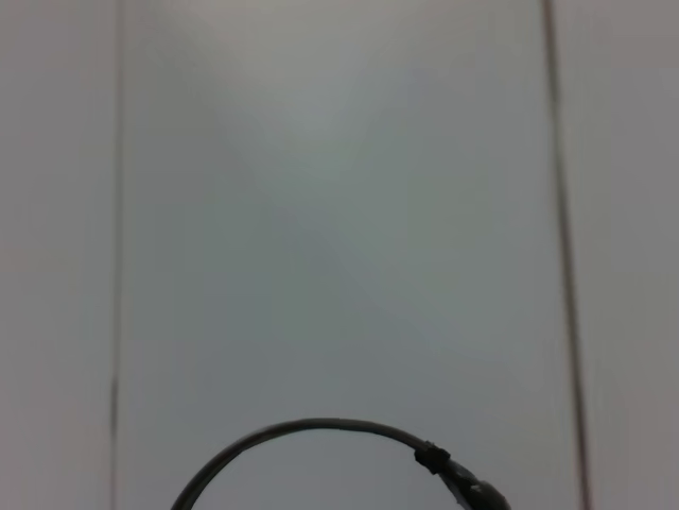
In camera coordinates, the surface at (164, 286) has a depth of 55 centimetres.
In the comparison between the surface at (219, 146) and the surface at (447, 163), the closer to the camera is the surface at (447, 163).
Of the surface at (270, 211) and the surface at (660, 301), nearest the camera position is the surface at (660, 301).
The camera's distance to the surface at (297, 310) comes out to 49 centimetres.
The surface at (318, 265) is at a depth of 48 centimetres.
Going straight from the surface at (447, 163) to the surface at (270, 211) covers 15 centimetres.
